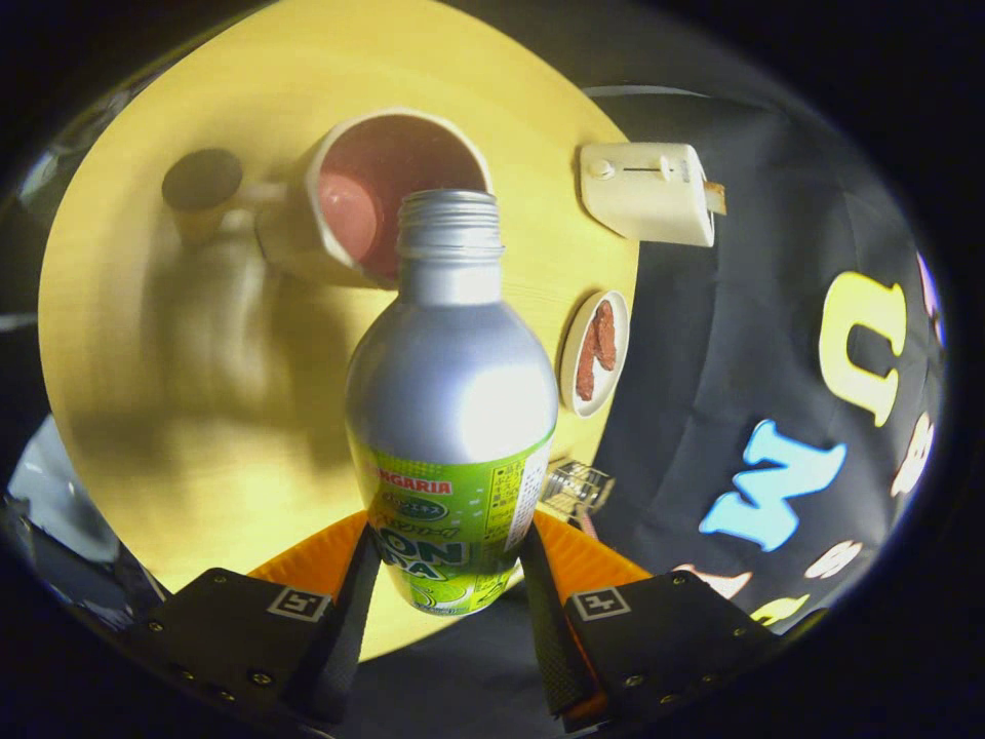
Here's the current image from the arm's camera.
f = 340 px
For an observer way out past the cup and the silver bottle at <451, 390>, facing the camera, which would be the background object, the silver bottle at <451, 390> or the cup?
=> the silver bottle
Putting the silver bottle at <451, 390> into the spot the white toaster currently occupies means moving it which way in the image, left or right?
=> right
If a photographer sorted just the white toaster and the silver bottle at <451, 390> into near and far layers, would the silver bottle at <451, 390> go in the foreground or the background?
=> the foreground
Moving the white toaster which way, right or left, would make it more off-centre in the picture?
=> right
